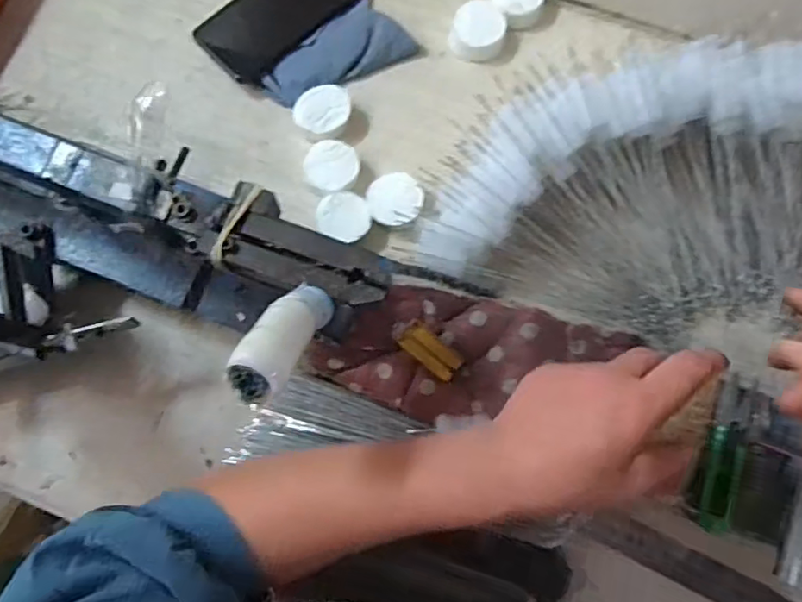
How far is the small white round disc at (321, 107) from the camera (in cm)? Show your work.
Edge pixels: (291, 110), (351, 110)
Physical size: about 5.4 cm
Size in the image = 351 - 291 = 60 px
Focal length: about 570 px
Depth = focal length * physical size / size in the image = 570 * 5.4 / 60 = 51.3 cm
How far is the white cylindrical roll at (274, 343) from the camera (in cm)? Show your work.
Edge pixels: (320, 288), (240, 398)
Physical size: about 6.4 cm
Size in the image = sqrt((320 - 240)^2 + (398 - 288)^2) = 136 px
Depth = focal length * physical size / size in the image = 570 * 6.4 / 136 = 26.8 cm
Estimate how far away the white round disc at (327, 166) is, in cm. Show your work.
Edge pixels: (302, 166), (360, 166)
Physical size: about 5.1 cm
Size in the image = 360 - 302 = 58 px
Depth = focal length * physical size / size in the image = 570 * 5.1 / 58 = 50.1 cm
